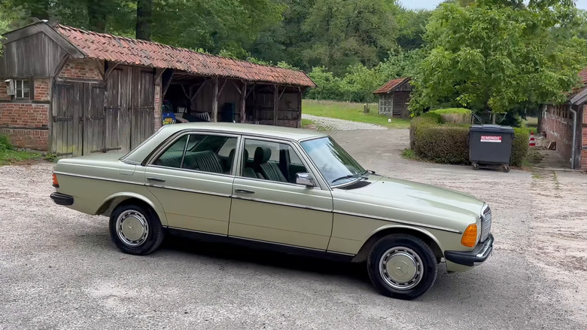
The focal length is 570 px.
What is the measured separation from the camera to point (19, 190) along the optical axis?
1041 centimetres

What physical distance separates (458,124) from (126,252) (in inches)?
670

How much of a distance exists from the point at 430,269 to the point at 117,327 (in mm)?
2788

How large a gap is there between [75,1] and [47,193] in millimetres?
19471

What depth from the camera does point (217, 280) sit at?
567cm

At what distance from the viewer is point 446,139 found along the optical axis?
19156 mm

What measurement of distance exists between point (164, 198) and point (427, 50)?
23.5m

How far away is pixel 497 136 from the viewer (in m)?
17.5

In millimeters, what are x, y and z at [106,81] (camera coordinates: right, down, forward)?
(-5184, -2305, 15797)

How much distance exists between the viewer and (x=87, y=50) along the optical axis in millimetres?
14445

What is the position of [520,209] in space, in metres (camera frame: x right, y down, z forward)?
(4.39, 0.85, 11.03)

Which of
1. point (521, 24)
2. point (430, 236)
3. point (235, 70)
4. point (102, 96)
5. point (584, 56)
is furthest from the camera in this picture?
point (584, 56)

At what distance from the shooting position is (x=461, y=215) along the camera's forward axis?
5352 mm

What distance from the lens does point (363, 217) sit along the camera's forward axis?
5453 millimetres

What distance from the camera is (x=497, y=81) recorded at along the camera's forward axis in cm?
1981

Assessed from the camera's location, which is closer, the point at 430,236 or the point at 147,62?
the point at 430,236

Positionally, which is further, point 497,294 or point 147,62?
point 147,62

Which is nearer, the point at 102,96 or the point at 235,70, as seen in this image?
the point at 102,96

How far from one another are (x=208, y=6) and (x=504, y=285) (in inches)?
1049

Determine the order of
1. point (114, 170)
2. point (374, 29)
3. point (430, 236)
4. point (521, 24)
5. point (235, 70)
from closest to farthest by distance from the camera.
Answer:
point (430, 236) → point (114, 170) → point (521, 24) → point (235, 70) → point (374, 29)

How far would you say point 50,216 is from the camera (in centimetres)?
822

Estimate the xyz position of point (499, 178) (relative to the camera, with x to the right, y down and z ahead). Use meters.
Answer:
(5.74, 0.39, 15.89)

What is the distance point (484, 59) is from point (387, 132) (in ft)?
48.2
